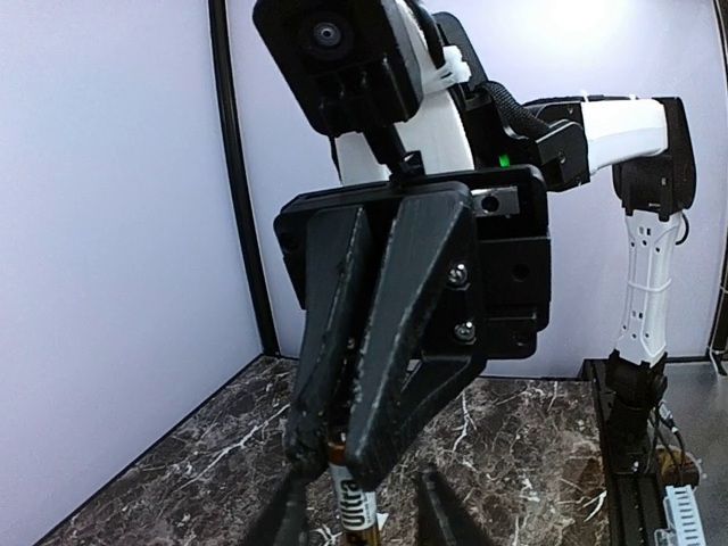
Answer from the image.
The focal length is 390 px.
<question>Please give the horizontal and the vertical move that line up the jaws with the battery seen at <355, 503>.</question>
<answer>Left: 2 mm / down: 1 mm.</answer>
